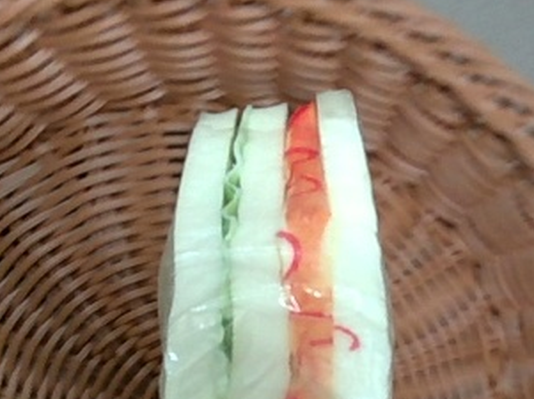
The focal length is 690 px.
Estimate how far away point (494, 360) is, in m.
0.244
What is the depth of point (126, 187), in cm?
22.5
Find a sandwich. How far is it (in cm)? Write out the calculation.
Position in the image: (277, 382)
Endpoints: (164, 385), (391, 385)
Apparent size = 391 - 164 = 227 px
Actual size: about 4.6 cm
Distance = focal length * actual size / apparent size = 690 * 4.6 / 227 = 14.0 cm
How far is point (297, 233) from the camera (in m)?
0.154
